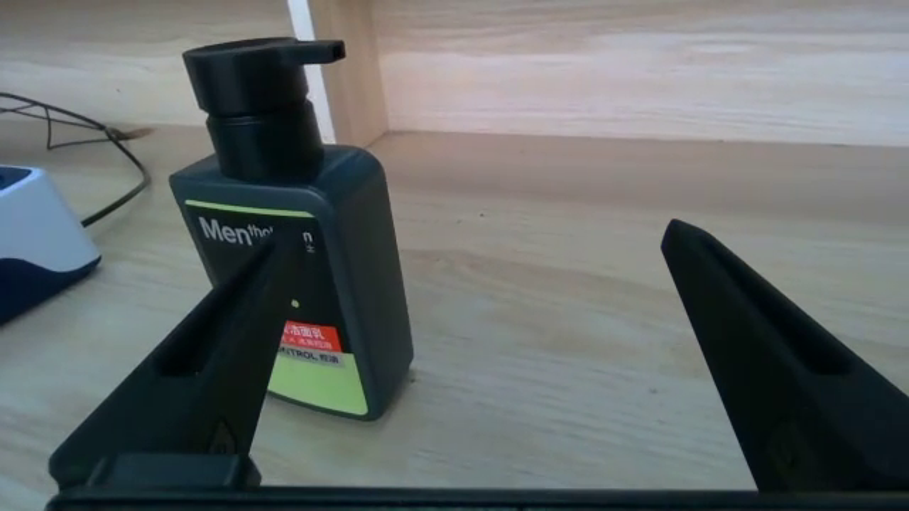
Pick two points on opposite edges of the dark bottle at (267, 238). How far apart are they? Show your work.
Actual span ≈ 6.5 cm
Endpoints: (201, 259), (388, 201)
Span in the image = √((388 − 201)² + (259 − 201)²) = 196 px
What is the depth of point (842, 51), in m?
0.302
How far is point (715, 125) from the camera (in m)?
0.353
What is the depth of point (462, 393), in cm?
18.5
